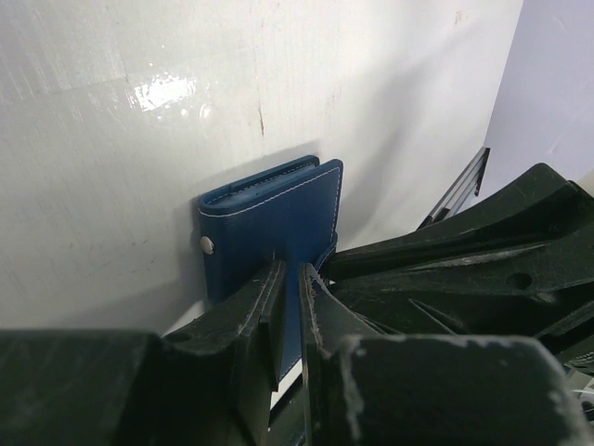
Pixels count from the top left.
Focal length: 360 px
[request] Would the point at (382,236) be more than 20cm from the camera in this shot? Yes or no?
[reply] yes
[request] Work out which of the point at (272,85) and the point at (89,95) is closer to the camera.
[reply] the point at (89,95)
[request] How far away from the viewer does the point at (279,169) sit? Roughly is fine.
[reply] 15cm
